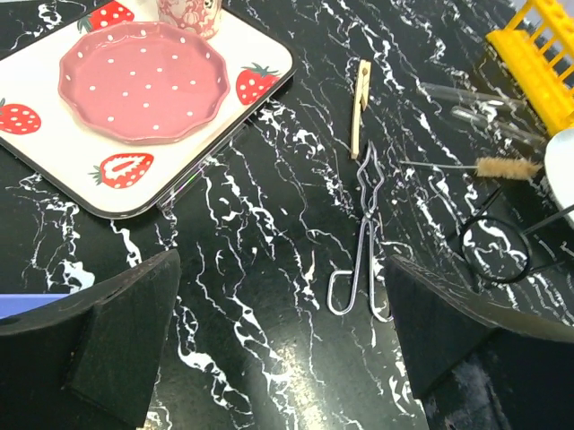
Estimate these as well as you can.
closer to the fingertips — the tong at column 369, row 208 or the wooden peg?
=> The tong
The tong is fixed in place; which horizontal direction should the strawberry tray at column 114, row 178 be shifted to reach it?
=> Right
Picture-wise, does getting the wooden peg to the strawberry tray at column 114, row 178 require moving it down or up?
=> Down
